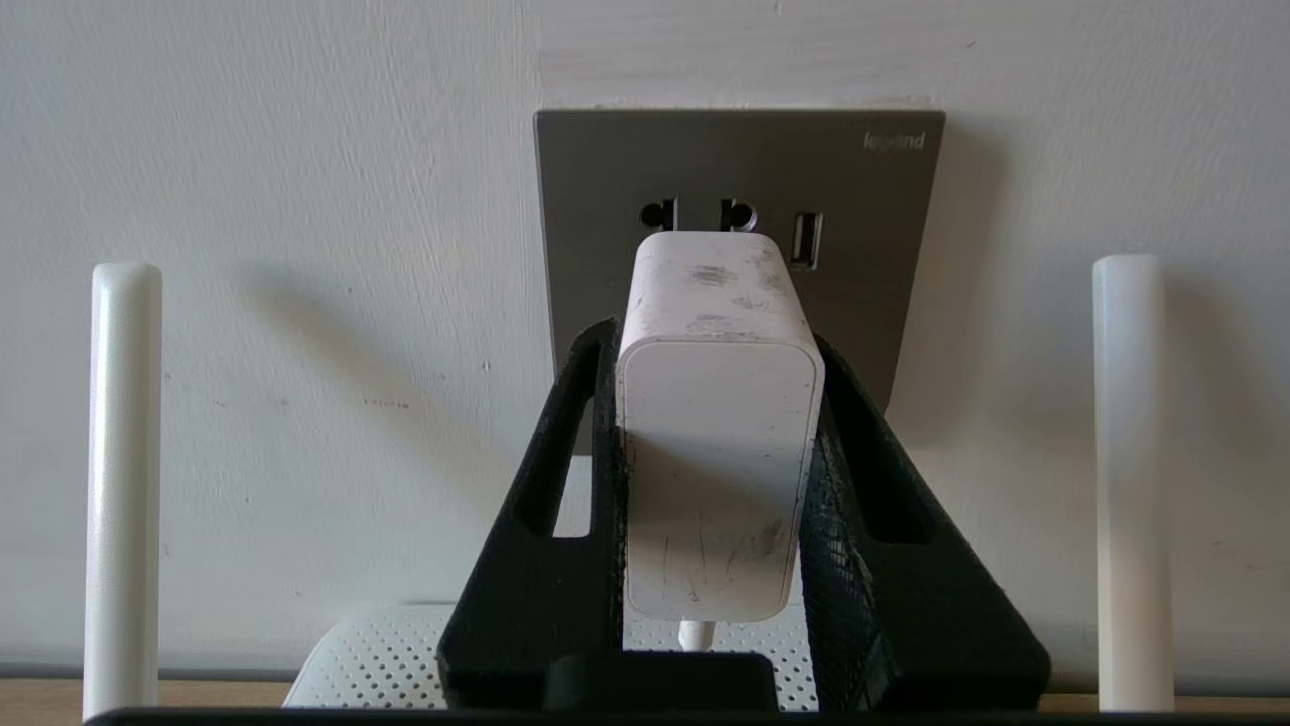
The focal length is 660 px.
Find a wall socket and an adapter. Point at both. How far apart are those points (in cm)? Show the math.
Wall socket: at (887, 192), depth ~ 13.9 cm
Adapter: at (719, 424), depth ~ 9.2 cm
Difference across the image ~ 6.1 cm
Depth difference = 13.9 - 9.2 = 4.7 cm
Distance = sqrt(difference across the image**2 + depth difference**2) = sqrt(6.1**2 + 4.7**2) = 7.7 cm
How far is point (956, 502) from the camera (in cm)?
18.3
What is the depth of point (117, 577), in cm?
14.6
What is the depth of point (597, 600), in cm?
7.2
